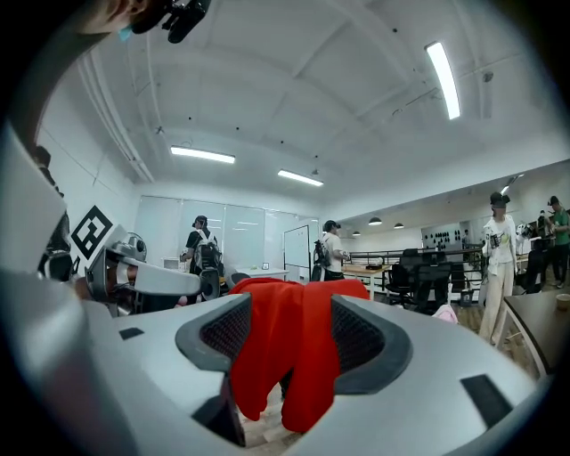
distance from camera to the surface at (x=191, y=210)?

Around 303.5 cm.

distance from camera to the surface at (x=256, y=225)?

Around 389.0 cm.

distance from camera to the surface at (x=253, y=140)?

Around 293.7 cm.

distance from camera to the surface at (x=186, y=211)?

Around 297.8 cm.

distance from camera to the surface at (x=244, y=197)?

Around 379.8 cm.

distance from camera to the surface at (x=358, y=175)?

Around 381.8 cm.

